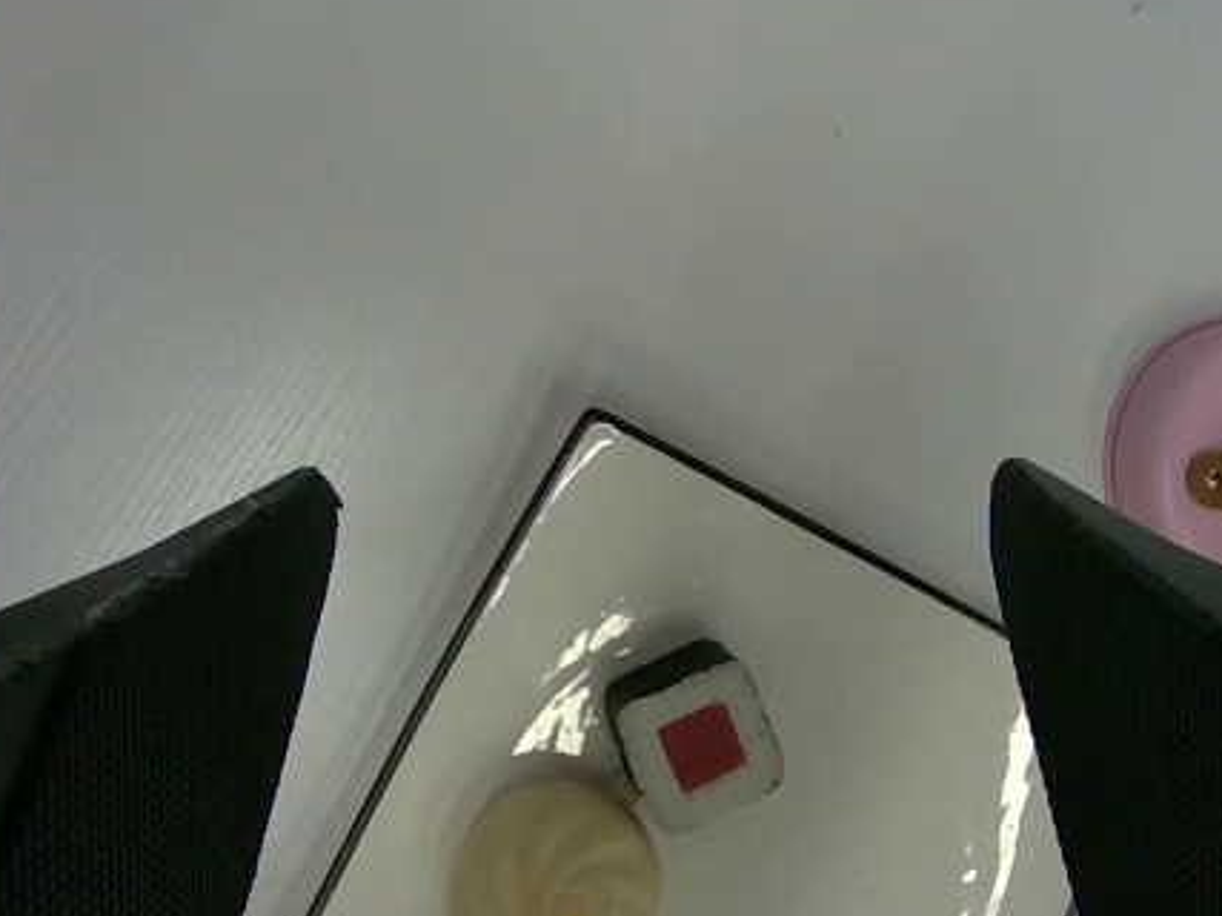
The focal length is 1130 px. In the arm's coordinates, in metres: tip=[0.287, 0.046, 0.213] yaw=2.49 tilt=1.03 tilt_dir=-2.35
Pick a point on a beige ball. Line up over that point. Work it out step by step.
Beige ball: at (553, 885)
Spot straight below the gripper: (520, 497)
Offset right in the image ~ 0.007 m
Offset up in the image ~ -0.103 m
Image right, in the arm's axes = (cos(yaw), sin(yaw)) = (cos(2.49), sin(2.49)) = (-0.795, 0.606)
Image up, in the arm's axes = (-sin(yaw), cos(yaw)) = (-0.606, -0.795)
Move = offset right * image right + offset up * image up = 0.007 * (-0.795, 0.606) + (-0.103) * (-0.606, -0.795) = (0.057, 0.086) m
Target = tip + move = (0.287, 0.046) + (0.057, 0.086) = (0.344, 0.132) m
Distance to move = sqrt(0.057**2 + 0.086**2) = 0.103 m
Lined up to begin with (within 0.02 m)? 0.103 >= 0.02, so no
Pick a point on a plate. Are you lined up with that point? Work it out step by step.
Plate: at (880, 894)
Spot straight below the gripper: (520, 497)
Offset right in the image ~ 0.113 m
Offset up in the image ~ -0.124 m
Image right, in the arm's axes = (cos(yaw), sin(yaw)) = (cos(2.49), sin(2.49)) = (-0.795, 0.606)
Image up, in the arm's axes = (-sin(yaw), cos(yaw)) = (-0.606, -0.795)
Move = offset right * image right + offset up * image up = 0.113 * (-0.795, 0.606) + (-0.124) * (-0.606, -0.795) = (-0.015, 0.167) m
Target = tip + move = (0.287, 0.046) + (-0.015, 0.167) = (0.272, 0.213) m
Distance to move = sqrt((-0.015)**2 + 0.167**2) = 0.168 m
Lined up (within 0.02 m)? 0.168 >= 0.02, so no
